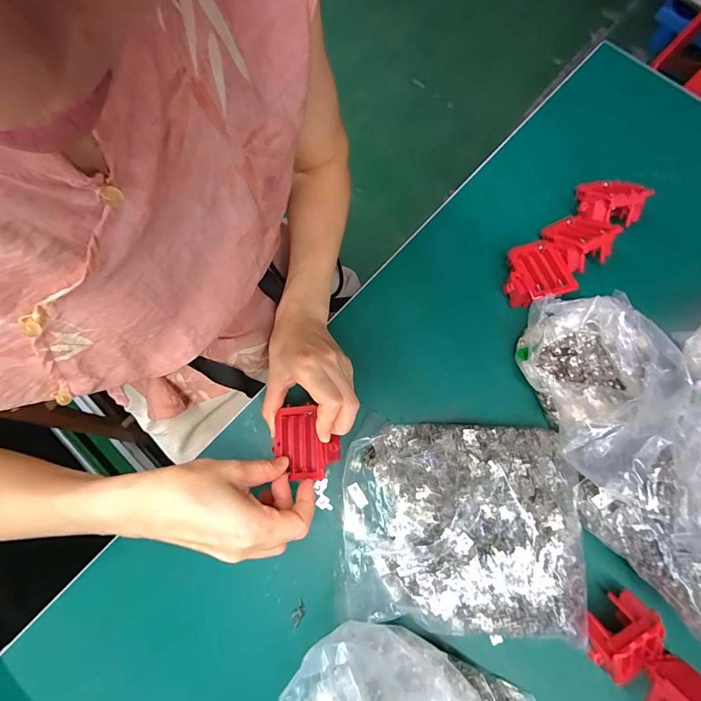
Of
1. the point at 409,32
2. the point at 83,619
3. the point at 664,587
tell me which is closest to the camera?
the point at 664,587

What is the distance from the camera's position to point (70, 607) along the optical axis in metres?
0.353

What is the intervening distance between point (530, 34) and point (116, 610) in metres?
2.174

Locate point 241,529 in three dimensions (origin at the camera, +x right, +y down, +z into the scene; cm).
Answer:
(-7.5, 12.3, 25.2)

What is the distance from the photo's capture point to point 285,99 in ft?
0.899

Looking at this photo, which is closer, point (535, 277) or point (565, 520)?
point (565, 520)

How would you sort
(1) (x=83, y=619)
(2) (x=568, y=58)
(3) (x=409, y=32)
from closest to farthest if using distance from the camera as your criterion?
(1) (x=83, y=619)
(2) (x=568, y=58)
(3) (x=409, y=32)

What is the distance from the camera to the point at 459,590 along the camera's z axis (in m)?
0.318

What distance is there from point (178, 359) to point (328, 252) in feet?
0.618

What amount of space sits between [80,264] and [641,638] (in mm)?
492

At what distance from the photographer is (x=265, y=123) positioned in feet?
0.889

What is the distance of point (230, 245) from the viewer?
12.16 inches

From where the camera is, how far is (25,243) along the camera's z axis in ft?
0.645

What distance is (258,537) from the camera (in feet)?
0.844

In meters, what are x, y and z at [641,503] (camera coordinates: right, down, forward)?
(0.238, 0.125, 0.301)

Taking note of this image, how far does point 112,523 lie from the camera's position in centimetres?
25.8

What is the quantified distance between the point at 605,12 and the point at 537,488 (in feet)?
6.711

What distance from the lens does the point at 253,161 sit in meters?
0.274

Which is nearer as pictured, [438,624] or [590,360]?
[438,624]

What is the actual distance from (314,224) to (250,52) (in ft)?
0.587

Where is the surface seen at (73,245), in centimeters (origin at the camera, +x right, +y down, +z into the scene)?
(-16.1, -6.1, 21.4)

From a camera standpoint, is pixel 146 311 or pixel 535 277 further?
pixel 535 277

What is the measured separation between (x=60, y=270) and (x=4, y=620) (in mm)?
431
